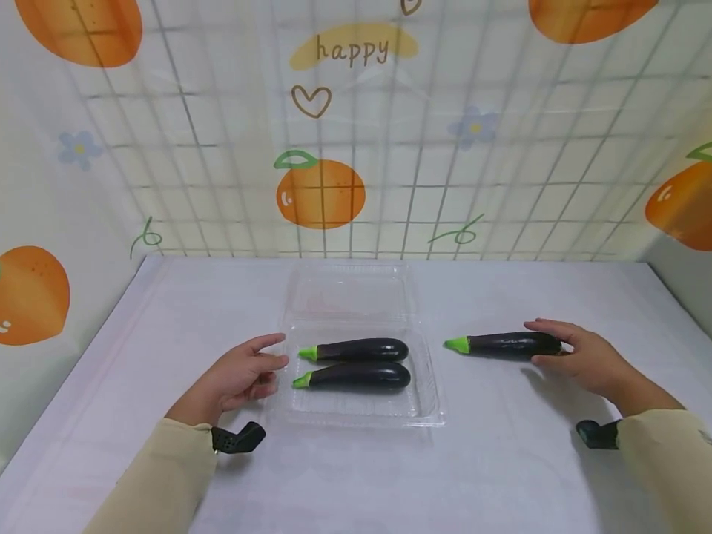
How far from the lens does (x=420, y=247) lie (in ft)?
2.428

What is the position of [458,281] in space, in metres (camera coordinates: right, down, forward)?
(0.186, 0.029, 0.701)

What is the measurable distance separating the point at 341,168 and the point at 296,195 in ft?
0.325

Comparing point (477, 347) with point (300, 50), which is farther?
point (477, 347)

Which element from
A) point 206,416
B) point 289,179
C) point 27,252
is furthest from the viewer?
point 289,179

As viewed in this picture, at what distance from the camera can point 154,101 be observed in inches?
20.37

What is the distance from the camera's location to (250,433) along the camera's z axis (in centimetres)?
40.4

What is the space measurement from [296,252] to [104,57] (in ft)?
1.512

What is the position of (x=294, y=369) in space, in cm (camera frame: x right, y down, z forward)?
(-9.4, 17.2, 54.7)

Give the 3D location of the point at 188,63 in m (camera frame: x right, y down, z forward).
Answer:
(-0.227, -0.308, 0.478)

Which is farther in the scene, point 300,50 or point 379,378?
point 379,378

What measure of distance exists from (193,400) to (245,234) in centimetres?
40.0

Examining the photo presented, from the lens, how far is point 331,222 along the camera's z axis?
2.270 ft

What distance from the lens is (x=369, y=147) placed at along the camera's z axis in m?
0.575

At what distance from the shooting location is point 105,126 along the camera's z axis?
1.791 ft

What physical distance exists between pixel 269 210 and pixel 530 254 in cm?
50.9

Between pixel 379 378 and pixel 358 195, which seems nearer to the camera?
pixel 379 378

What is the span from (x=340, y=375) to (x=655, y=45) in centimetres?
60.6

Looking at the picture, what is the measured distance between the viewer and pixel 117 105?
1.719ft

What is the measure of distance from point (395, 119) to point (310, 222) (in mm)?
252

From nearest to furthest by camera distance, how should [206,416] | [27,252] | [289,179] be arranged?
1. [206,416]
2. [27,252]
3. [289,179]

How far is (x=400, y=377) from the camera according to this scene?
526 millimetres

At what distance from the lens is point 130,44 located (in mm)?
457
